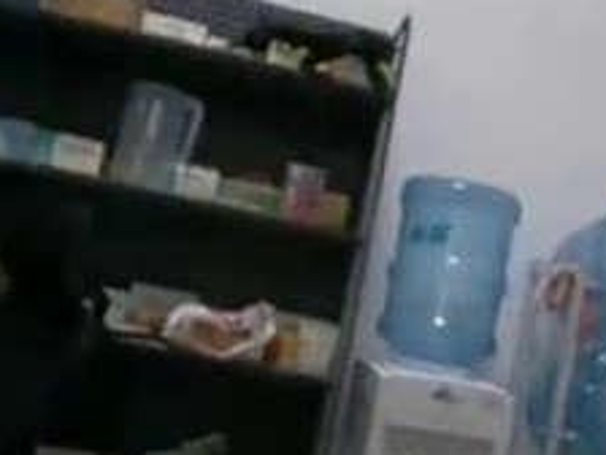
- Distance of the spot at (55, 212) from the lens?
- 1.4 m
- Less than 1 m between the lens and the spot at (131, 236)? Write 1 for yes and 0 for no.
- 0
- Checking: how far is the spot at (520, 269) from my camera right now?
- 2.2 m
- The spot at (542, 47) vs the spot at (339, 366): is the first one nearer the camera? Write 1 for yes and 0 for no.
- 0
